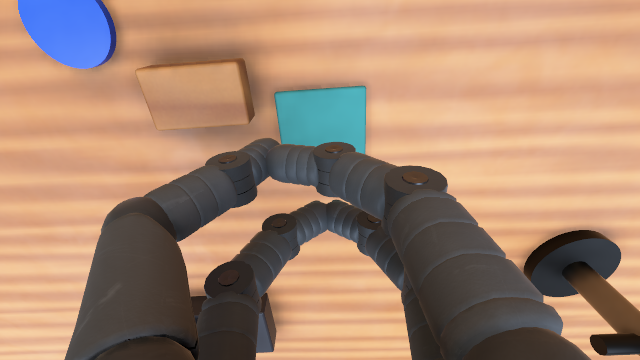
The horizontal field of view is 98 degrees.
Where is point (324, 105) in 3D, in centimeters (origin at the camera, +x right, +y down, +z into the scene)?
(0.3, -4.5, 16.9)

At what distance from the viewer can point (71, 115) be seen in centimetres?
17.5

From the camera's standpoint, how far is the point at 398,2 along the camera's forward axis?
146 mm

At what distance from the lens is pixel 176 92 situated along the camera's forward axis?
0.151 m

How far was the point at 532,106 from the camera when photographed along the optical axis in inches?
6.83

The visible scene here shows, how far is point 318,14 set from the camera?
149 millimetres

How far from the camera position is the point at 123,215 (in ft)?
0.243

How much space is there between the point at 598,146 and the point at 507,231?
0.268 ft

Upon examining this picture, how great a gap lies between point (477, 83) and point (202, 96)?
0.159m

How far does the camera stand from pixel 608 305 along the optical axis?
0.196 m

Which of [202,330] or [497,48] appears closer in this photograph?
[202,330]

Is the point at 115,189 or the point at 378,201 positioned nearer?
the point at 378,201

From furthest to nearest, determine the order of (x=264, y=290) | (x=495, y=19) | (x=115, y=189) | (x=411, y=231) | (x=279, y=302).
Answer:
(x=279, y=302) > (x=115, y=189) > (x=495, y=19) > (x=264, y=290) > (x=411, y=231)

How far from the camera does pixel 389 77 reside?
165 mm

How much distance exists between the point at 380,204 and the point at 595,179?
213 millimetres

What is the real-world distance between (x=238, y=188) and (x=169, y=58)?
10.9 centimetres

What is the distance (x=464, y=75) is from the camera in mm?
164

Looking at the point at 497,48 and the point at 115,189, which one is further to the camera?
the point at 115,189

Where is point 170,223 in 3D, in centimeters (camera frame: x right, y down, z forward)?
(-4.3, 1.2, 8.0)

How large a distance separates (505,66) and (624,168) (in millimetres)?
125

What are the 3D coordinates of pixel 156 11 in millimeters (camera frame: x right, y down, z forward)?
(-86, -89, 148)

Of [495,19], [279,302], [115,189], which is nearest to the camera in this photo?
[495,19]

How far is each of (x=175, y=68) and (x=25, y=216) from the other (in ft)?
0.609
